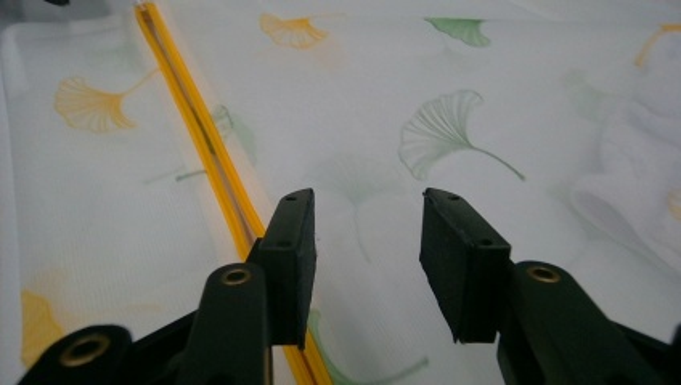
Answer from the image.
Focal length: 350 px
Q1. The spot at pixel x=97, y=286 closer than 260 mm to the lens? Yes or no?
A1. Yes.

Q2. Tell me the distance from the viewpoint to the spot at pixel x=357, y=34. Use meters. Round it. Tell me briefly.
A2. The distance between the lens and the spot at pixel x=357, y=34 is 0.26 m.

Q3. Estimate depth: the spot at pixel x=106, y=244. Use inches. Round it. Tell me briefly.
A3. The estimated depth of the spot at pixel x=106, y=244 from the camera is 6 in.

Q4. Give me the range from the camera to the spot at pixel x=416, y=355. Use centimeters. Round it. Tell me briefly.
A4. The spot at pixel x=416, y=355 is at a depth of 14 cm.

